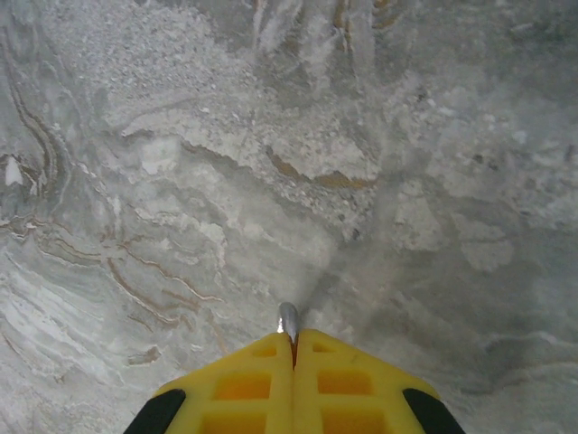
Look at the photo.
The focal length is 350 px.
**Distance, the surface at <21, 416> to the point at <289, 319> in cm? Answer in JSON.**
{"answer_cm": 22.6}

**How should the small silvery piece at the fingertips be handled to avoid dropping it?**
Keep the fingers firmly closed and move slowly.

**How much more distant than the surface at <446, 130> is the surface at <21, 416> in cm? Answer in JSON.**
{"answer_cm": 13.3}

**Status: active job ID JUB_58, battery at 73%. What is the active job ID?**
JUB_58

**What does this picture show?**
A yellow two-fingered gripper with a small, rounded, silvery metal piece at its fingertips, above a grey marble-patterned surface with white and brown veins.

**Which of the two, the surface at <125, 58> or the point at <289, 319>, is further from the camera? Answer in JSON.**
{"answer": "surface at <125, 58>"}

